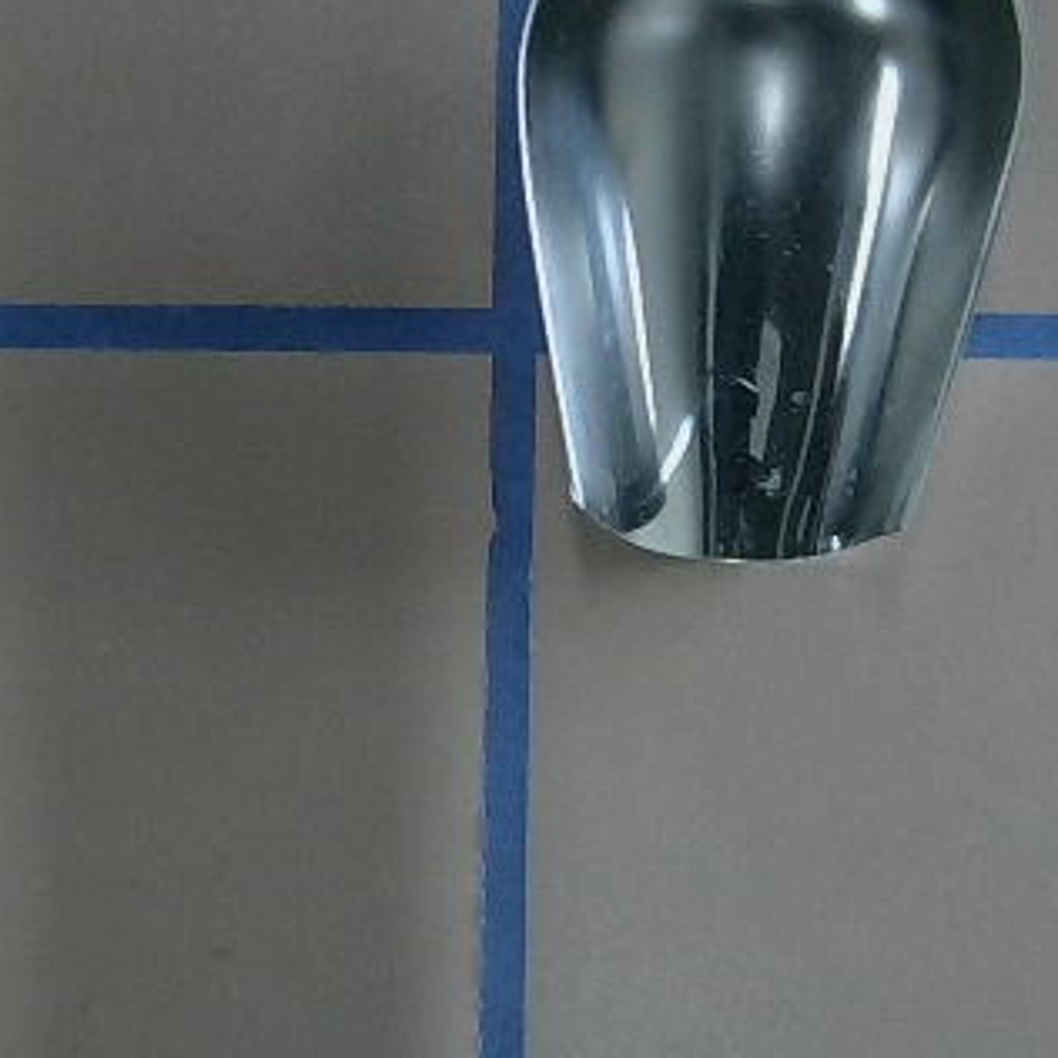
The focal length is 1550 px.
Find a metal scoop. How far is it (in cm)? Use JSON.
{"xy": [771, 45], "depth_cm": 29.8}
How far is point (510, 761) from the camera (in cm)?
34.1
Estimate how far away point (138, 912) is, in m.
0.34
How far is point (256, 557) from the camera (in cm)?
34.3
